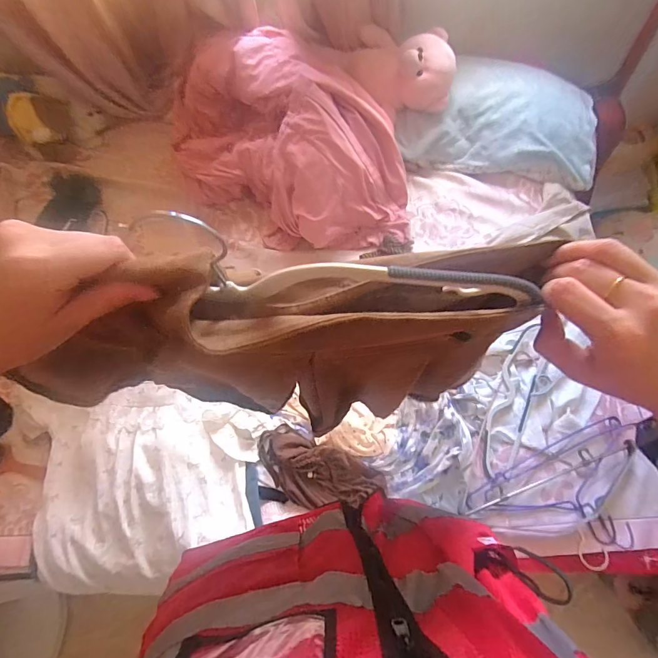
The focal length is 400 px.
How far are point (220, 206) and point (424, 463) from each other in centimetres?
91.6

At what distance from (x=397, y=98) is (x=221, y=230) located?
2.105ft

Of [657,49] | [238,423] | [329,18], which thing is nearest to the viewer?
[238,423]

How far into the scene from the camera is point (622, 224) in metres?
1.457

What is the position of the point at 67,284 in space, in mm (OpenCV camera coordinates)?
(-143, -24, 217)

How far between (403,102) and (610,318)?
1107mm

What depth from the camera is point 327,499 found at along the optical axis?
2.942 feet

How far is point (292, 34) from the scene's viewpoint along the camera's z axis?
1.088 metres

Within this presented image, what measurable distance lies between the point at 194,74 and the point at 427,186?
73.8 cm

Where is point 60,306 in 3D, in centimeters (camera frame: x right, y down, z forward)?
(-15.0, -1.2, 22.1)

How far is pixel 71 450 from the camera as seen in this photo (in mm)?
923

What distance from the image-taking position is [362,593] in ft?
0.998

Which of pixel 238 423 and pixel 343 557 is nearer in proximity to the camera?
pixel 343 557

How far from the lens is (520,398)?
0.951 meters

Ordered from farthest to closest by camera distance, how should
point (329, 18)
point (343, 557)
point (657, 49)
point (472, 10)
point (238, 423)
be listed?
1. point (657, 49)
2. point (472, 10)
3. point (329, 18)
4. point (238, 423)
5. point (343, 557)

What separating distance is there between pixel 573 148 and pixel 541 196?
0.462 feet

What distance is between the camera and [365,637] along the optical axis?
25.3cm

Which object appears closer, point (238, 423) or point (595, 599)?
point (238, 423)

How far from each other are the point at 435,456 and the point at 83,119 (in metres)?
1.407

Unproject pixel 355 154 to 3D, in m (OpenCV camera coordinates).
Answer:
(0.068, -0.447, 1.016)

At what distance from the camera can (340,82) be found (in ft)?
3.346

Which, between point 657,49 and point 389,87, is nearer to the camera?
point 389,87

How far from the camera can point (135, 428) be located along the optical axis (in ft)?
2.929
